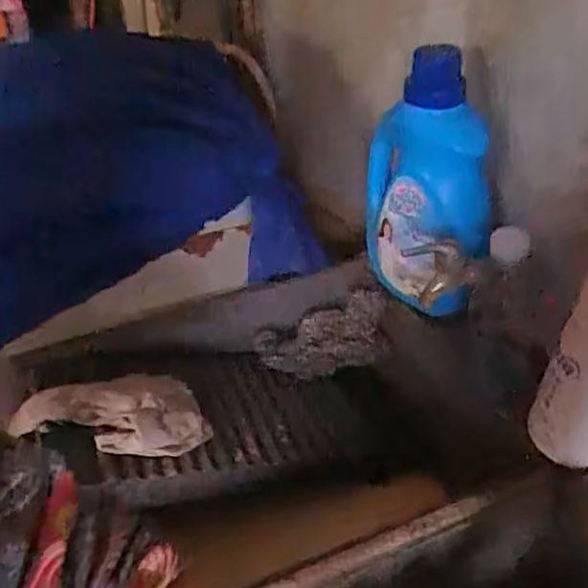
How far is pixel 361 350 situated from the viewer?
802 millimetres

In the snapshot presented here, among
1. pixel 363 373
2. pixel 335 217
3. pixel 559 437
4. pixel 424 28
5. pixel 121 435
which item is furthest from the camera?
pixel 335 217

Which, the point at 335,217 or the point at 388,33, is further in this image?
the point at 335,217

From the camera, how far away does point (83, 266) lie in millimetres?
692

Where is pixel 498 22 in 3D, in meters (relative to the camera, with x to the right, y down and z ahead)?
(0.200, -0.266, 0.618)

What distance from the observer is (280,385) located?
79.7 centimetres

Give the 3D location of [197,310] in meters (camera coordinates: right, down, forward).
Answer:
(-0.120, 0.021, 0.786)

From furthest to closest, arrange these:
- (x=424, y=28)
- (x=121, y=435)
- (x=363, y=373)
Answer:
(x=363, y=373)
(x=424, y=28)
(x=121, y=435)

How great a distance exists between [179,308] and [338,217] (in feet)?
1.393

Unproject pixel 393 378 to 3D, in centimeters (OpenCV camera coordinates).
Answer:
(12.8, 10.9, 81.3)

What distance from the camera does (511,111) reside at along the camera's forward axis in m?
0.577

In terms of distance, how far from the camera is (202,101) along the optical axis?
614 mm

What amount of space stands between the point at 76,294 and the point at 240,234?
0.206 m

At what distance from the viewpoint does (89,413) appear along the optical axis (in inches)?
25.19

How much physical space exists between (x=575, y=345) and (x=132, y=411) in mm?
424

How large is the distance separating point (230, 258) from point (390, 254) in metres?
0.209

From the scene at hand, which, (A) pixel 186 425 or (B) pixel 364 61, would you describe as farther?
(B) pixel 364 61

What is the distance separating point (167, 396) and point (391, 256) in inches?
11.74

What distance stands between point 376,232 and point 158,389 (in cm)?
30.3

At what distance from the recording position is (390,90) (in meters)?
0.892

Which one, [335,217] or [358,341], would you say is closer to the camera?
[358,341]

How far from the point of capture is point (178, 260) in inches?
31.48

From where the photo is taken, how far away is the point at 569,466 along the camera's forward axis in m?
0.545
